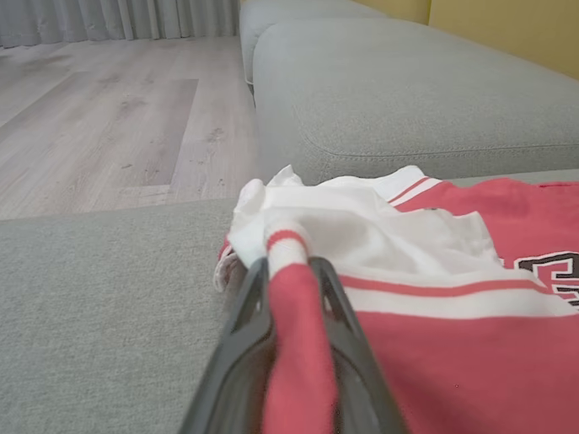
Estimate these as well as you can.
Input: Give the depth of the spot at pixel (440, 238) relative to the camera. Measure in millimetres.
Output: 159 millimetres, roughly.
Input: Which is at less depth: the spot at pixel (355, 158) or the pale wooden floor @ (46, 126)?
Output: The spot at pixel (355, 158), I think.
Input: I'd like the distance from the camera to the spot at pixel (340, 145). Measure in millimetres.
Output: About 520 millimetres.
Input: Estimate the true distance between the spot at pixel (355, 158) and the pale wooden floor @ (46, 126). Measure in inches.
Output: It's about 58.9 inches.
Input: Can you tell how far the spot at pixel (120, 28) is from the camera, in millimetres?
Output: Around 3202 millimetres.
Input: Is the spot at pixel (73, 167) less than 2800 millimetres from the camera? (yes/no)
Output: Yes
